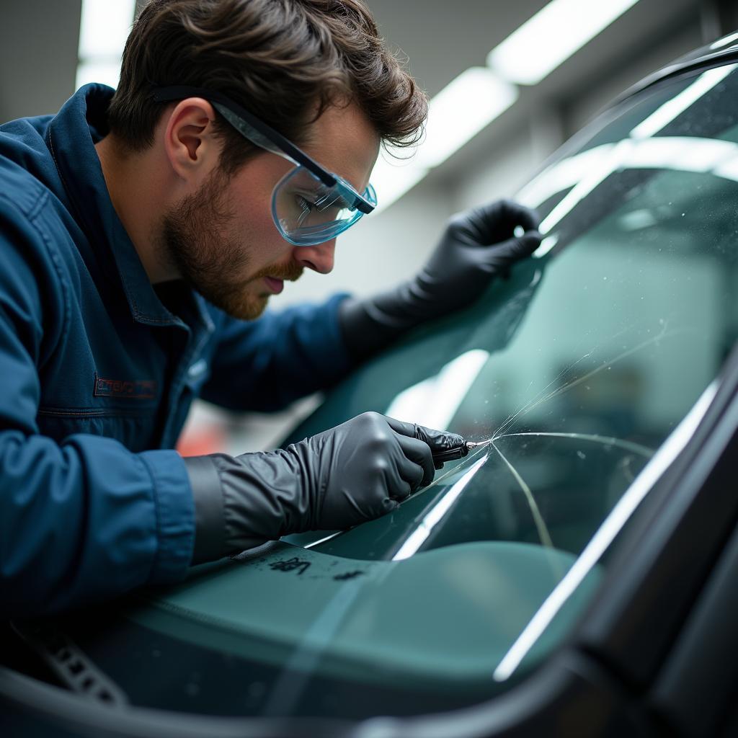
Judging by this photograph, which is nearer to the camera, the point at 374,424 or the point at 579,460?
the point at 579,460

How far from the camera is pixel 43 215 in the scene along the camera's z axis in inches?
36.5

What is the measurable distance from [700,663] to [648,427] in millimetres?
258

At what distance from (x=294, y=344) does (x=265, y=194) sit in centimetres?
69

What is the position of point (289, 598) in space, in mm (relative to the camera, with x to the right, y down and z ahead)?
(-84, 241, 643)

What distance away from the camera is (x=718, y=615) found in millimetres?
495

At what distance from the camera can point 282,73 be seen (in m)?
0.99

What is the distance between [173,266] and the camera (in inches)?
47.6

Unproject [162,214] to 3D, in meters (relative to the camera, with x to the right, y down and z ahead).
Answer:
(-0.38, -0.29, 1.14)

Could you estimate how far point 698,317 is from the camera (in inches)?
30.8

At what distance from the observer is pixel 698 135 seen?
1.05 m

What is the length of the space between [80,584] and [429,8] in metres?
2.84

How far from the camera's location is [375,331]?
1559 mm

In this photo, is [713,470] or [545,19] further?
[545,19]

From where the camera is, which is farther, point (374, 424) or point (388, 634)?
point (374, 424)

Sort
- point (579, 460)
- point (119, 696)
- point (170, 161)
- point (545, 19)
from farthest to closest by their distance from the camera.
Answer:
point (545, 19) > point (170, 161) > point (579, 460) > point (119, 696)

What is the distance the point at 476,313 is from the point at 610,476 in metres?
0.67

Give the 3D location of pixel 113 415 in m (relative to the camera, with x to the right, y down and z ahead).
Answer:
(-0.46, 0.08, 1.10)

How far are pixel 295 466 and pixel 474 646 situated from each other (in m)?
0.42

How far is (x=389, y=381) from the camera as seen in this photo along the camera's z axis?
3.99 feet

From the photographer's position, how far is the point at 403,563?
667mm

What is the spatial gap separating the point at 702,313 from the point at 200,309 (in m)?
0.95

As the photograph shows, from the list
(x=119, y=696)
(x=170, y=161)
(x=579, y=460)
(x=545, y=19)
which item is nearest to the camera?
(x=119, y=696)
